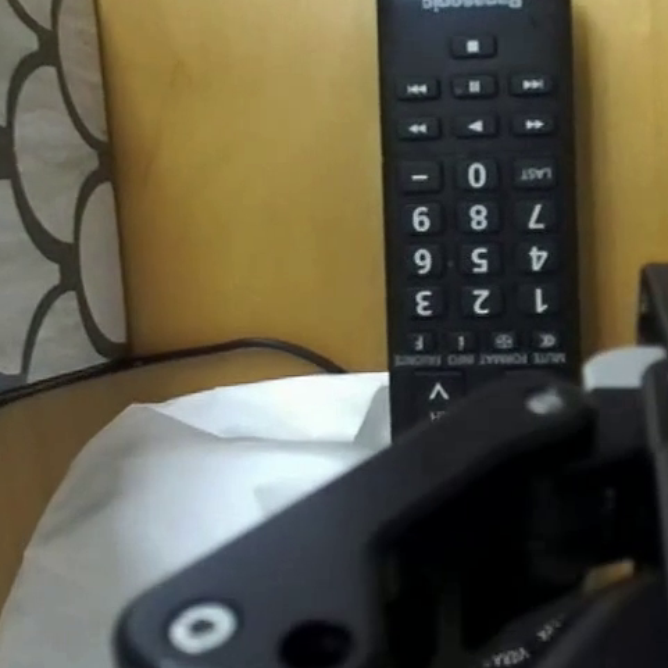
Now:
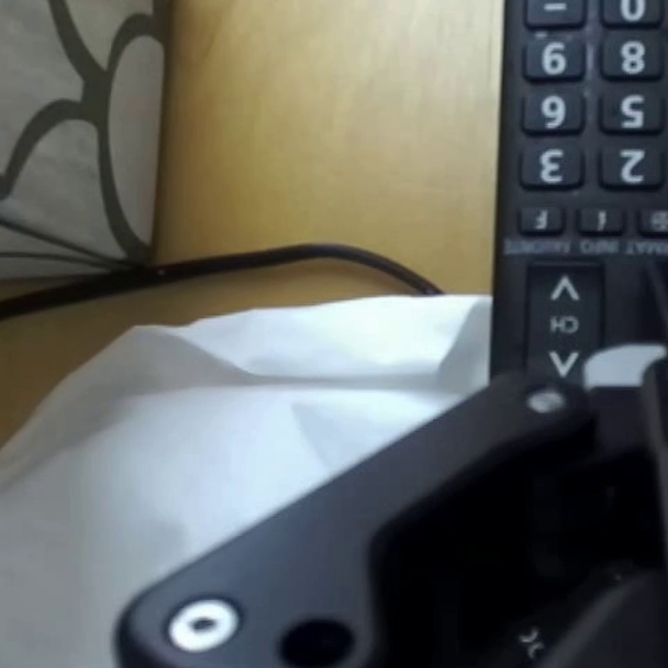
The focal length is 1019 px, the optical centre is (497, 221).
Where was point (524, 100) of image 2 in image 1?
[401, 252]
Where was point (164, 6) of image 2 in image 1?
[106, 149]
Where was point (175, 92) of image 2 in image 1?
[126, 217]
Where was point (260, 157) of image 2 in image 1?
[200, 268]
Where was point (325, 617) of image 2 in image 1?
on the gripper
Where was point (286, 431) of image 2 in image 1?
[245, 489]
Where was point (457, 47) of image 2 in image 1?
[341, 173]
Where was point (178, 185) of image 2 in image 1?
[141, 293]
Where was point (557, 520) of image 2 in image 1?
on the gripper
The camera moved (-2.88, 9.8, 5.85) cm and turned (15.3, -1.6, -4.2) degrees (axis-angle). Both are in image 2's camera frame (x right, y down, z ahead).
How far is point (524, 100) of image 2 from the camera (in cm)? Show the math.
Match in image 1: (401, 252)
Lens distortion: small
Without the rotation = (401, 252) rotated by (-15.3, 1.6, 4.2) degrees = (414, 526)
Disparity in y = 526 − 100 = 426 px
Pixels from centre = 526 − 221 = 305 px
Depth = (focal length × move down − pixels from centre × move ahead) ÷ disparity = (1019 × 9.8 − 305 × 5.85) ÷ 426 = (9986.2 − 1784.25) ÷ 426 = 8201.95 ÷ 426 = 19.3 cm
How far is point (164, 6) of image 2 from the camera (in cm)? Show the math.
Match in image 1: (106, 149)
Lens distortion: small
Without the rotation = (106, 149) rotated by (-15.3, 1.6, 4.2) degrees = (130, 395)
Disparity in y = 395 − 6 = 389 px
Pixels from centre = 395 − 221 = 174 px
Depth = (focal length × move down − pixels from centre × move ahead) ÷ disparity = (1019 × 9.8 − 174 × 5.85) ÷ 389 = (9986.2 − 1017.9) ÷ 389 = 8968.3 ÷ 389 = 23.1 cm
